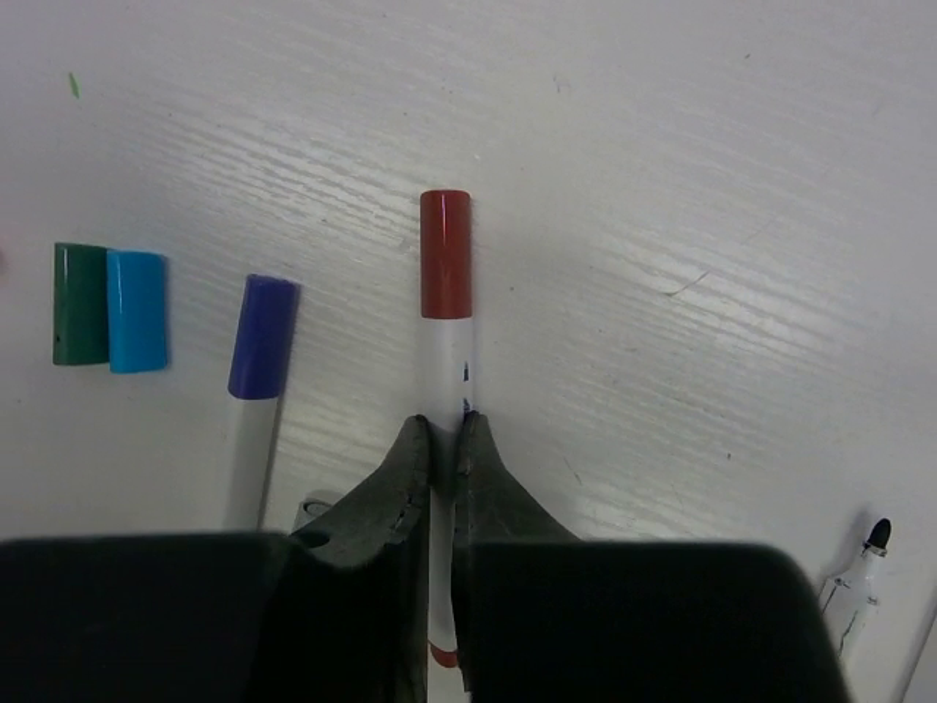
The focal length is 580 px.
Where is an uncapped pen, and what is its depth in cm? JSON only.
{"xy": [864, 563], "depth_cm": 14.8}
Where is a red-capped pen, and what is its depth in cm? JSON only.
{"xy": [447, 368], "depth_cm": 13.8}
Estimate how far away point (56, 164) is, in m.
0.141
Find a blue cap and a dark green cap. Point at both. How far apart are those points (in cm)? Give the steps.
Blue cap: pixel (136, 311), depth ≈ 13.7 cm
Dark green cap: pixel (81, 303), depth ≈ 13.6 cm
Difference across the image ≈ 1.3 cm
Depth difference = 13.7 − 13.6 = 0.1 cm
Straight-line distance = √(difference across the image² + depth difference²) = √(1.3² + 0.1²) = 1.3 cm
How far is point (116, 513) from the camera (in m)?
0.156
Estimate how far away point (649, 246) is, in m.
0.138
